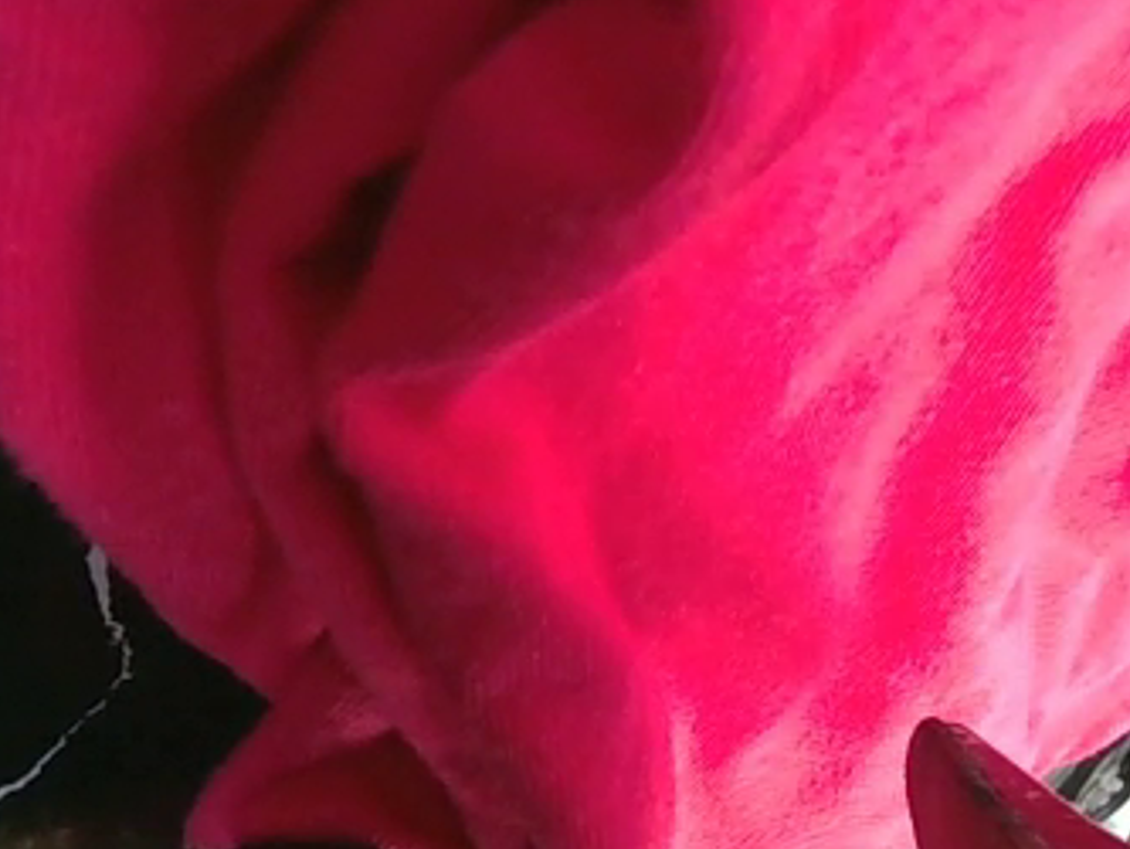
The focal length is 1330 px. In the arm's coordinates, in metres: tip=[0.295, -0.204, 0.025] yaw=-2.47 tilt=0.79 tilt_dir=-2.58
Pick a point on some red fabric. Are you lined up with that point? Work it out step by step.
Red fabric: at (676, 269)
Where the gripper would land, going straight down: (690, 741)
Error right in the image ≈ -0.008 m
Error up in the image ≈ 0.077 m
Image right, in the arm's axes = (cos(yaw), sin(yaw)) = (cos(-2.47), sin(-2.47)) = (-0.783, -0.622)
Image up, in the arm's axes = (-sin(yaw), cos(yaw)) = (0.622, -0.783)
Move = error right · image right + error up · image up = -0.008 · (-0.783, -0.622) + 0.077 · (0.622, -0.783) = (0.054, -0.055) m
New position = tip + move = (0.295, -0.204) + (0.054, -0.055) = (0.349, -0.259) m
Distance to move = √(0.054² + (-0.055)²) = 0.077 m
Lined up (within 0.02 m)? 0.077 ≥ 0.02, so no
